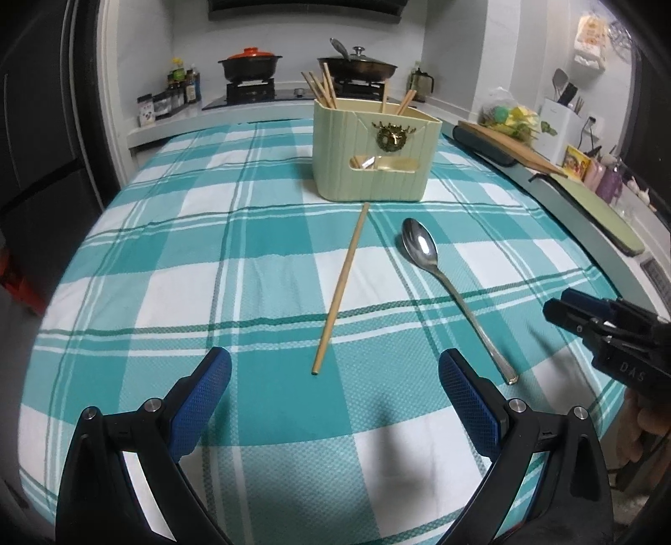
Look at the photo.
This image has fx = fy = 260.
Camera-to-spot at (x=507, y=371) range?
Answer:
approximately 0.174 m
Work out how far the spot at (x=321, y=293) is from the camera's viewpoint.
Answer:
approximately 0.224 m
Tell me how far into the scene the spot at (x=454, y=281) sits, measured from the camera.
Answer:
approximately 0.247 m
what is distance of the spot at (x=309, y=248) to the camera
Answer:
approximately 0.265 m
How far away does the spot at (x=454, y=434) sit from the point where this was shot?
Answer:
approximately 0.140 m
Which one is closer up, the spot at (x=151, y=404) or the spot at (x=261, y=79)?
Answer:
the spot at (x=151, y=404)
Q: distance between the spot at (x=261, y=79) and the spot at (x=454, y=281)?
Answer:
approximately 0.992 m
